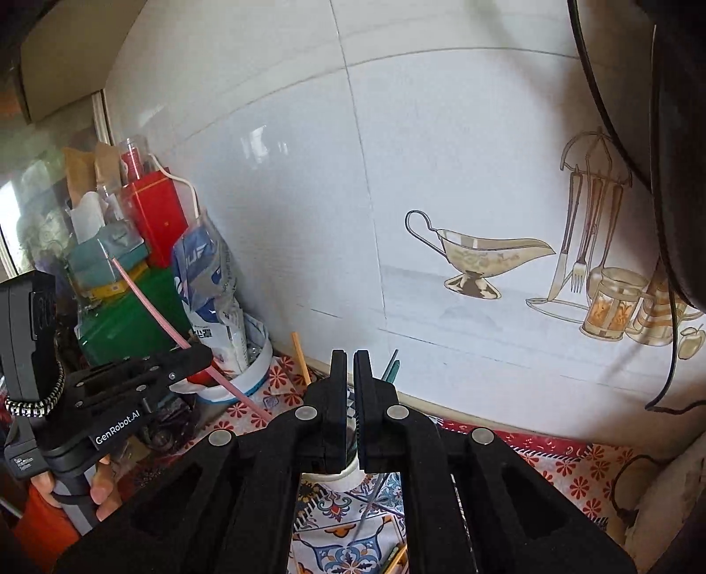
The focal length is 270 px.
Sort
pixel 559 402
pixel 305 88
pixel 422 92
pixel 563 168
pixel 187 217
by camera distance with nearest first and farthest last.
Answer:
pixel 563 168 < pixel 422 92 < pixel 305 88 < pixel 559 402 < pixel 187 217

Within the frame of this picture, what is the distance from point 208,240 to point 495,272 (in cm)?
38.2

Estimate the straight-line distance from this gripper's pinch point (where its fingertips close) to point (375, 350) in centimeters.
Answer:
25.7

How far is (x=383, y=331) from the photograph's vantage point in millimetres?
345

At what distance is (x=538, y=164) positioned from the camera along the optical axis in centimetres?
14.4

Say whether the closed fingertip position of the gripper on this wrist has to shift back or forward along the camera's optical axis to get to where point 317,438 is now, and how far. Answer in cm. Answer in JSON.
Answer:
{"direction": "back", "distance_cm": 5.7}

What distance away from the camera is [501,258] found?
205mm

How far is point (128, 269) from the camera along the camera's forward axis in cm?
41.4

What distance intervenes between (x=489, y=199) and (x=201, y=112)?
383 millimetres

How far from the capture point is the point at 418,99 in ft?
0.543

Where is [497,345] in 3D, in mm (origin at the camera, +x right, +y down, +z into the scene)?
(163, 58, 254)

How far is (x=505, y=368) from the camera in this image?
26.3 cm

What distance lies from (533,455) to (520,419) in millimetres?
86

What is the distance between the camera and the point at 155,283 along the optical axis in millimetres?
443

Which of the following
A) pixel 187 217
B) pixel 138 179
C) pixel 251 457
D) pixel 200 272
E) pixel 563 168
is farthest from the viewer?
pixel 187 217

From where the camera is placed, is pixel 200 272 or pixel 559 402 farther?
pixel 200 272

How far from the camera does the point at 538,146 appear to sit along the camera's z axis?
13.6cm

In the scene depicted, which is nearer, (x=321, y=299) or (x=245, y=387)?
(x=321, y=299)

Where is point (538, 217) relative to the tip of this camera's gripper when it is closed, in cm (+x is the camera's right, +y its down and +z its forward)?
(14.8, -9.4, 3.7)

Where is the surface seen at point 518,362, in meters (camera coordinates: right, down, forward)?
(0.191, 0.078, 0.248)

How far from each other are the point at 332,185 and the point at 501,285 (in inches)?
7.42

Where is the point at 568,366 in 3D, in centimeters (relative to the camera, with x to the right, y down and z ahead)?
(23.8, 8.0, 21.0)

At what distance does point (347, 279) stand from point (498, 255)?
0.178 meters

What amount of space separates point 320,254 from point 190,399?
1.234ft

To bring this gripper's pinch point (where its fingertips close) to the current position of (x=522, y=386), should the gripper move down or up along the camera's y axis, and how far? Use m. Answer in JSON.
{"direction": "down", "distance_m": 0.076}

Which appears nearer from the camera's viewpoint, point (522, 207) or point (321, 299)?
point (522, 207)

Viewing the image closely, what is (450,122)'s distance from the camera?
0.539 feet
